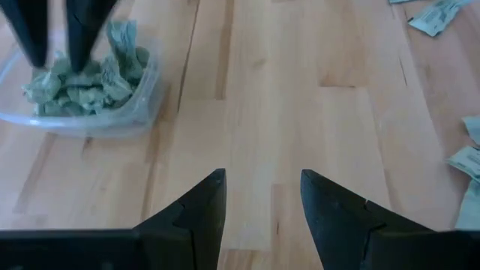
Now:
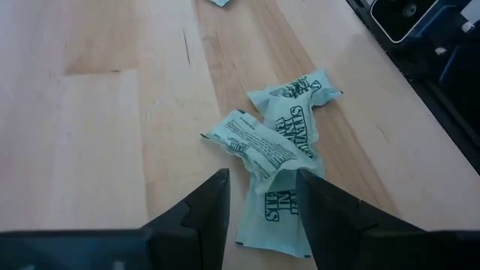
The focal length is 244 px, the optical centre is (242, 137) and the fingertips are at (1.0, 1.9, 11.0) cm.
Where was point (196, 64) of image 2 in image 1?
[412, 88]
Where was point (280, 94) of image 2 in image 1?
out of view
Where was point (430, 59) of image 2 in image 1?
out of view
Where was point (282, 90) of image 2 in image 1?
out of view
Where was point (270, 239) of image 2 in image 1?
out of view
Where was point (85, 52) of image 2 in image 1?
[330, 68]
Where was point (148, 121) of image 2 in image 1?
[380, 131]
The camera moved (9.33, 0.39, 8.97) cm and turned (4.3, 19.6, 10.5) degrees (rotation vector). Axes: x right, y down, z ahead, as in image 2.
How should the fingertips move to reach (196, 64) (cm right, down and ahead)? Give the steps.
Same point in image 1: (412, 88)
Lens distortion: small
Without the rotation = (412, 88) rotated by (-4.3, -19.6, -10.5) degrees = (300, 94)
Shift in x = 300 - 196 = 104 px
Pixels from centre = 300 - 242 = 58 px
Depth = (focal length * move right - pixels from centre * move ahead) / shift = (244 * 9.33 - 58 * 8.97) / 104 = (2276.52 - 520.26) / 104 = 1756.26 / 104 = 16.9 cm
Right of the camera = (x - centre x) * depth / focal length = (196 - 242) * 16.9 / 244 = -3.2 cm
Down from the camera = (y - centre y) * depth / focal length = (64 - 137) * 16.9 / 244 = -5.1 cm
From the fingertips = (right, down, depth) - fingertips = (-3.2, -5.1, 16.9) - (1.0, 1.9, 11.0) = (-4.2, -7.0, 5.9) cm
Between the fingers? no
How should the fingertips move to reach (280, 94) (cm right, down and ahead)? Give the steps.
Same point in image 1: out of view, so can't triangulate
Estimated depth ~ 14.9 cm
Right of the camera = (x - centre x) * depth / focal length = (280 - 242) * 14.9 / 244 = 2.3 cm
Down from the camera = (y - centre y) * depth / focal length = (94 - 137) * 14.9 / 244 = -2.6 cm
From the fingertips = (right, down, depth) - fingertips = (2.3, -2.6, 14.9) - (1.0, 1.9, 11.0) = (1.3, -4.5, 3.9) cm
Between the fingers? no
